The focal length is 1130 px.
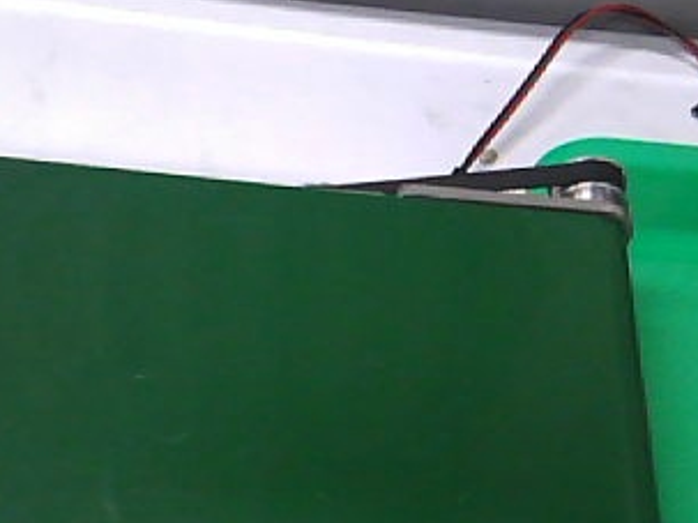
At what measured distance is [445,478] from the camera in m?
0.311

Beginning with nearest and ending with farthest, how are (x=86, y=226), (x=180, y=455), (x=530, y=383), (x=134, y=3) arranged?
(x=180, y=455) → (x=530, y=383) → (x=86, y=226) → (x=134, y=3)

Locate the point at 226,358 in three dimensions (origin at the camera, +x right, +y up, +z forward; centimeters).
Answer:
(-3.6, -2.8, 33.0)

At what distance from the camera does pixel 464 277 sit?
35.8cm

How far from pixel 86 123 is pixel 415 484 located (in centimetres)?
24.4

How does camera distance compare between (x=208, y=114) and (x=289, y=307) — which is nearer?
(x=289, y=307)

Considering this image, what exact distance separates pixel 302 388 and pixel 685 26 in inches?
12.44

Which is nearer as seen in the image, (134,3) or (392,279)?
(392,279)

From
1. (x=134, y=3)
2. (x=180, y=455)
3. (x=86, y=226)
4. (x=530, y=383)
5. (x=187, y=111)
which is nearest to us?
(x=180, y=455)

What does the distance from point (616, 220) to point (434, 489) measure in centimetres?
12.2

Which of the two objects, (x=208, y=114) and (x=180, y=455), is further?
(x=208, y=114)

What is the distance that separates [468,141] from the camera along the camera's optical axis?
1.626 feet

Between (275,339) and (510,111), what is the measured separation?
0.199m

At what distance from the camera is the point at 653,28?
549 millimetres

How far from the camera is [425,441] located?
1.044ft

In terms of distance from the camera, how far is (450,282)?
35.6cm

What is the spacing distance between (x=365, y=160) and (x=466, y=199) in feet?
0.366

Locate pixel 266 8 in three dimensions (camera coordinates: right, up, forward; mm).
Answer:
(-39, 117, 538)

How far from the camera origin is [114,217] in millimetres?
360

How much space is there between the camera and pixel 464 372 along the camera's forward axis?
1.100ft

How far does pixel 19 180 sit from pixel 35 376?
7.6 cm

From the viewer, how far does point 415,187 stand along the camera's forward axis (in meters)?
0.382

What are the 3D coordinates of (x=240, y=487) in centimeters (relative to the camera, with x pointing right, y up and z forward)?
(-2.9, -6.1, 30.4)
